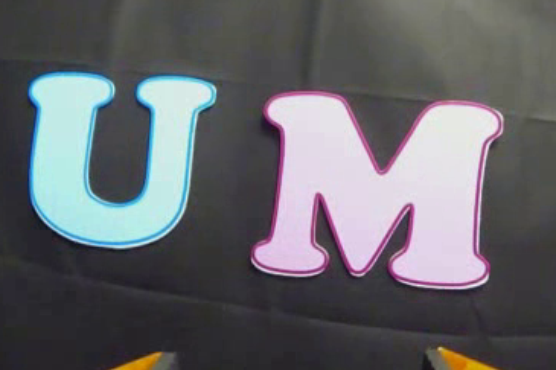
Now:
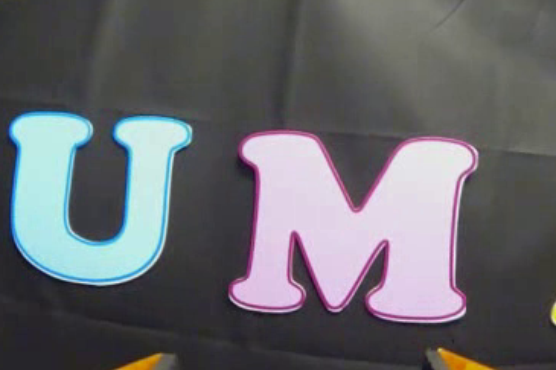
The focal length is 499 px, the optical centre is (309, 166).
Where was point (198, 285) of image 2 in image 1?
[221, 247]
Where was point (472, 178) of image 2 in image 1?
[497, 144]
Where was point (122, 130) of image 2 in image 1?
[145, 90]
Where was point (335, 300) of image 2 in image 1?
[359, 264]
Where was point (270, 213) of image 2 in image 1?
[294, 175]
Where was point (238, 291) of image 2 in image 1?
[260, 254]
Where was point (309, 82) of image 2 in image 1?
[336, 44]
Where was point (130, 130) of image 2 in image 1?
[153, 90]
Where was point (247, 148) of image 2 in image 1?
[272, 108]
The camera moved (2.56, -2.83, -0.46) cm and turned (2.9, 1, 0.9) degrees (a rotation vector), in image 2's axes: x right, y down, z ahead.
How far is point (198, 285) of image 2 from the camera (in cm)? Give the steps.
In image 1: (221, 247)
Lens distortion: too large to triangulate
Depth ≈ 75.4 cm
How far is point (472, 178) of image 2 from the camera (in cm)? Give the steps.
In image 1: (497, 144)
Lens distortion: too large to triangulate
Depth ≈ 75.1 cm
